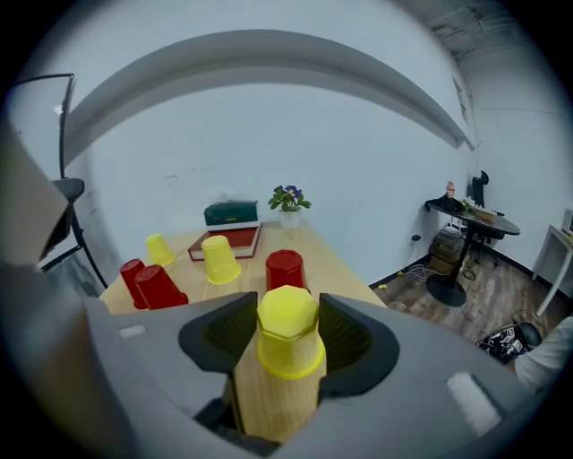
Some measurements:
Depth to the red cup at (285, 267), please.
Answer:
The distance between the lens and the red cup at (285, 267) is 6.2 inches.
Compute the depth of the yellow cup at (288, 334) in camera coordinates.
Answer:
Along the camera's viewing axis, the yellow cup at (288, 334) is 3.3 inches out.
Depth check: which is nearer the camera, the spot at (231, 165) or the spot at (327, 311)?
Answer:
Of the spot at (231, 165) and the spot at (327, 311), the camera is closer to the spot at (327, 311).
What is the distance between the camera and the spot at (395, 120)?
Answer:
The spot at (395, 120) has a depth from the camera of 22.1 inches.
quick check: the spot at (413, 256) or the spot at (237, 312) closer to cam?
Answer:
In the depth comparison of the spot at (413, 256) and the spot at (237, 312), the closer one is the spot at (237, 312).
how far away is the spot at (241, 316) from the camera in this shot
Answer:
Relative to the camera, the spot at (241, 316) sits at a depth of 3.2 inches.
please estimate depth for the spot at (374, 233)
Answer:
The spot at (374, 233) appears at a camera distance of 30.7 inches.
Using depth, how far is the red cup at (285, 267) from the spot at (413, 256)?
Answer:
The segment joining the red cup at (285, 267) and the spot at (413, 256) has a length of 59.8 inches.
